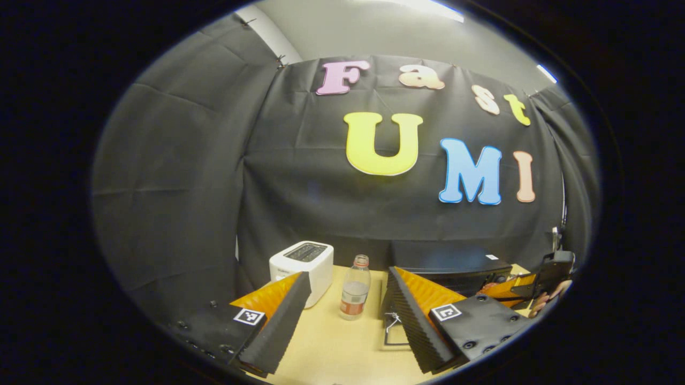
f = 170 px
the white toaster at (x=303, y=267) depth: 37.3 cm
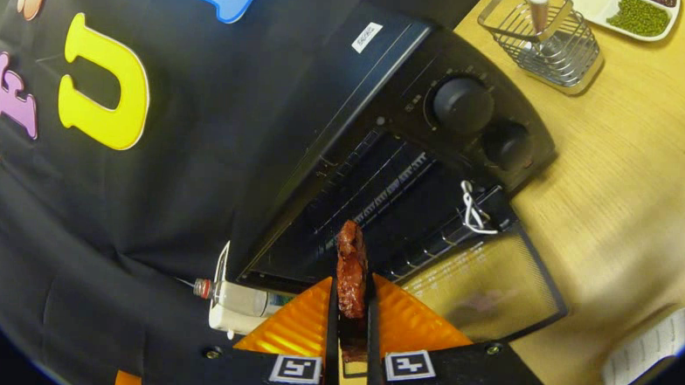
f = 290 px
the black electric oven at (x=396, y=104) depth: 14.8 cm
